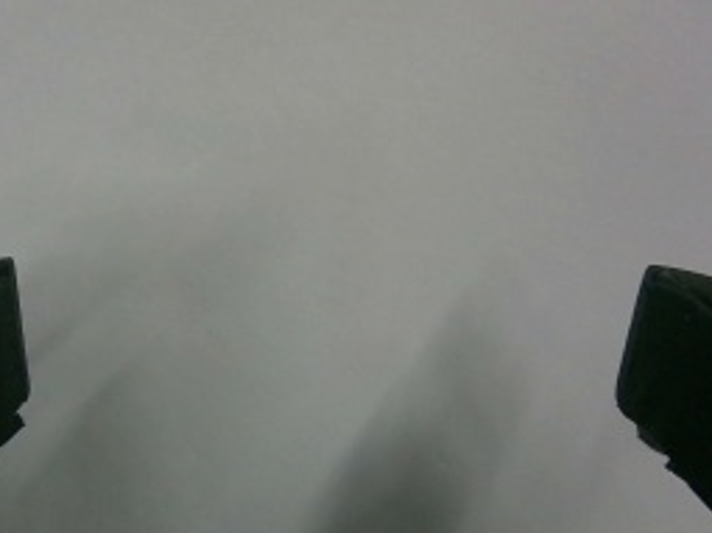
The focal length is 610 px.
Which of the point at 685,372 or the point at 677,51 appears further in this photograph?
the point at 677,51

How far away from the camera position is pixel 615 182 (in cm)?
18.2

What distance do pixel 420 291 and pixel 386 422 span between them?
3.3 cm

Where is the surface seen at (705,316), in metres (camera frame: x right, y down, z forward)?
(0.042, 0.006, 0.080)

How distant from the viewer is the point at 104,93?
14.4 cm

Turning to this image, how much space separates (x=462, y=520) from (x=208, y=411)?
0.173 ft

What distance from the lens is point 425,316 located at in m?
0.140

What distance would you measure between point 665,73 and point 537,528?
6.43 inches

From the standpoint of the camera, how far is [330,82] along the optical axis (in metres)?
0.169

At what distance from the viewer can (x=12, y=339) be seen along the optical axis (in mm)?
78

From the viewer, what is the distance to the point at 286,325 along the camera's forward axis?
0.420ft

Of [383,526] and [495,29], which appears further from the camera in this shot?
[495,29]

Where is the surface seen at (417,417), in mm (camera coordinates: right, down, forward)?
(12, 31, 127)

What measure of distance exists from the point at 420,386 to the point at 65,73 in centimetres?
11.4

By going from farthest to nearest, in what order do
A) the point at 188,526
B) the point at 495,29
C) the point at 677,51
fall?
the point at 677,51, the point at 495,29, the point at 188,526

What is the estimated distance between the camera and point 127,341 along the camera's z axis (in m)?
0.115

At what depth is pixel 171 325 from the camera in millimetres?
120

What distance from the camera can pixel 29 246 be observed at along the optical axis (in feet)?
0.387

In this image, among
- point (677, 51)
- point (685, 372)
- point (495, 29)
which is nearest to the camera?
point (685, 372)

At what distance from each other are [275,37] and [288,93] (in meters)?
0.022

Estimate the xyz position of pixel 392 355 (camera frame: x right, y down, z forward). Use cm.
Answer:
(0.7, 1.9, 13.2)

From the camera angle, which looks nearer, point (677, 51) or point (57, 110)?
point (57, 110)

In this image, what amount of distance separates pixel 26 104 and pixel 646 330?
135mm
